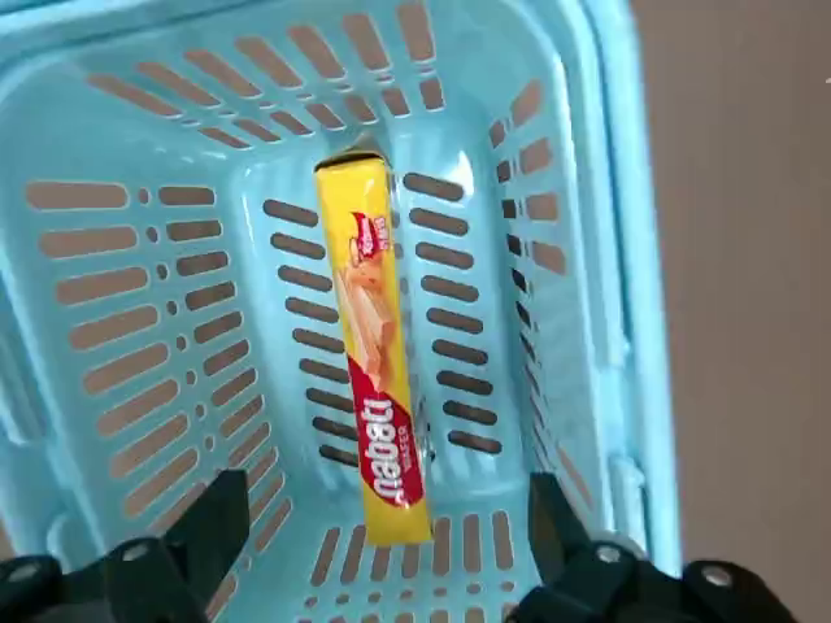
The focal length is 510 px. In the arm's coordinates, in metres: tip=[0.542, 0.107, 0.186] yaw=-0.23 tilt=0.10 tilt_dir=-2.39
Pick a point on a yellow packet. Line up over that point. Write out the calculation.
Yellow packet: at (375, 403)
Spot straight below the gripper: (414, 382)
Offset right in the picture ≈ -0.018 m
Offset up in the picture ≈ -0.008 m
Picture right, in the arm's axes = (cos(yaw), sin(yaw)) = (cos(-0.23), sin(-0.23)) = (0.974, -0.228)
Picture up, in the arm's axes = (-sin(yaw), cos(yaw)) = (0.228, 0.974)
Move = offset right × picture right + offset up × picture up = -0.018 × (0.974, -0.228) + (-0.008) × (0.228, 0.974) = (-0.019, -0.004) m
Target = tip + move = (0.542, 0.107) + (-0.019, -0.004) = (0.523, 0.103) m
Distance to move = √((-0.019)² + (-0.004)²) = 0.019 m
Lined up before the move (within 0.02 m)? 0.019 < 0.02, so yes
